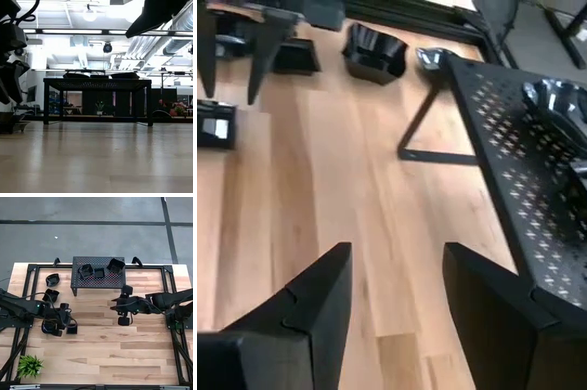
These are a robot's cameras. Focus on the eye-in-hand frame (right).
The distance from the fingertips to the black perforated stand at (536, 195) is 19 centimeters.
